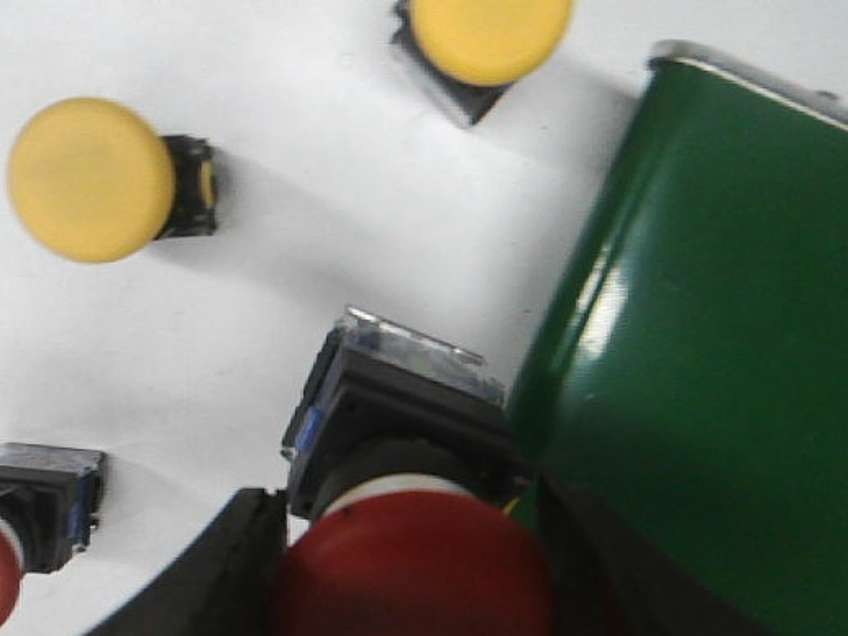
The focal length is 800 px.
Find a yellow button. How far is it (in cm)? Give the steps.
Pixel: (91, 172)
Edge pixels: (34, 236), (146, 123)
Size in the image = √((146 − 34)² + (236 − 123)²) = 159 px
Real size ≈ 3.8 cm
Depth = focal length × real size ÷ size in the image = 800 × 3.8 ÷ 159 = 19.1 cm
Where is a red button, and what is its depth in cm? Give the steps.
Pixel: (412, 602)
Edge pixels: (274, 613), (550, 613)
Size in the image = 550 − 274 = 276 px
Real size ≈ 3.7 cm
Depth = focal length × real size ÷ size in the image = 800 × 3.7 ÷ 276 = 10.7 cm
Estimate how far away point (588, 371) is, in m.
0.213
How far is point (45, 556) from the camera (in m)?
0.245
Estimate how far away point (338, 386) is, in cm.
15.0
